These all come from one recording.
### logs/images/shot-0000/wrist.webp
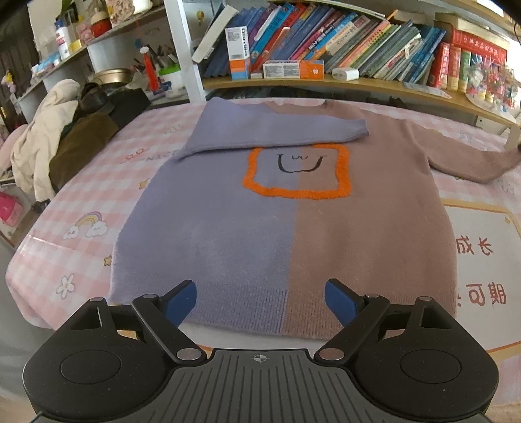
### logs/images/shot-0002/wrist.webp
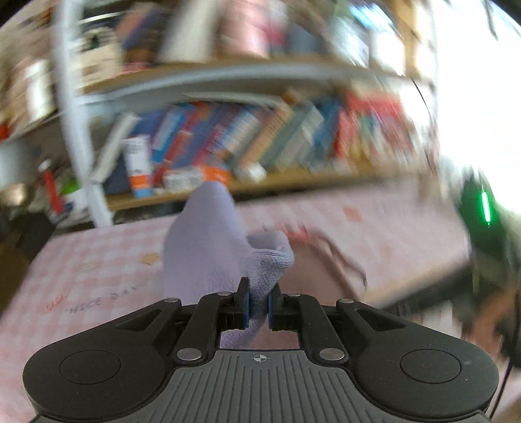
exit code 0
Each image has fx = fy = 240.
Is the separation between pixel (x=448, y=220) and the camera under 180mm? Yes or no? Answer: no
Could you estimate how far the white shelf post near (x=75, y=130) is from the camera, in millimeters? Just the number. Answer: 378
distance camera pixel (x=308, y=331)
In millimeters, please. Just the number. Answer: 71
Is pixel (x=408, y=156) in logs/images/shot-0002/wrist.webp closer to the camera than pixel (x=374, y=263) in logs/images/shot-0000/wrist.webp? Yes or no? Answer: no
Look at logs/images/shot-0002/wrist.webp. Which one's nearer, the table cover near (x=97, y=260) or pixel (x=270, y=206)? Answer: table cover near (x=97, y=260)
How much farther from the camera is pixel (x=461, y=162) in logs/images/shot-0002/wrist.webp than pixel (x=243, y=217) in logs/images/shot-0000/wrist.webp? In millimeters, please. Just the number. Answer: 175
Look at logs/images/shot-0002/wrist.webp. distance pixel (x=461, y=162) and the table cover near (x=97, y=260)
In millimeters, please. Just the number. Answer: 845
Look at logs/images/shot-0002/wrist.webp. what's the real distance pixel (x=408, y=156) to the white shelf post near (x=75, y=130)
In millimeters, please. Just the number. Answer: 899
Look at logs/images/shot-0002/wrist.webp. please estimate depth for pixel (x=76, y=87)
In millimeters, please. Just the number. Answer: 340
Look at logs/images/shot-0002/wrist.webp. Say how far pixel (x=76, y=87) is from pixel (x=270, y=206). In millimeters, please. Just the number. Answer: 521
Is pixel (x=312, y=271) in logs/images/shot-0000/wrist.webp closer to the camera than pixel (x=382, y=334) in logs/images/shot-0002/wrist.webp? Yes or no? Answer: no
